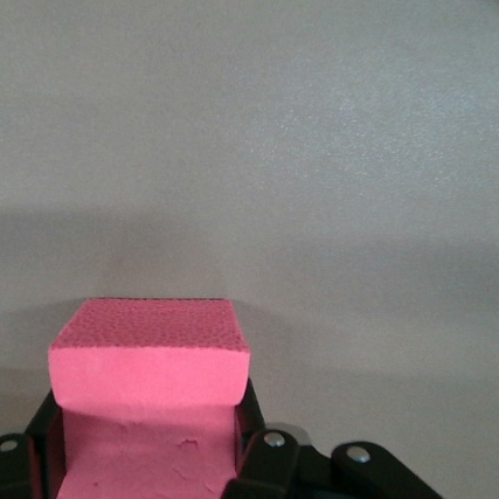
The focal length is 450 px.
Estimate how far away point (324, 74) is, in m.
0.183
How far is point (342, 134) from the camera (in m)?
0.185
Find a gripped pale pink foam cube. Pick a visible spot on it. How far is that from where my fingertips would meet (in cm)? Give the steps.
Where the fingertips would meet: pixel (152, 399), depth: about 16.4 cm
Gripped pale pink foam cube: pixel (150, 372), depth: about 13.2 cm
Forward = object depth - fingertip depth = 13.2 - 16.4 = -3.2 cm
Right of the fingertips: about 0.1 cm
Down from the fingertips: about -2.0 cm
Straight-line distance = sqrt(forward^2 + right^2 + down^2) = sqrt((-3.2)^2 + 0.1^2 + (-2.0)^2) = 3.8 cm
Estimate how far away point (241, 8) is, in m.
0.179
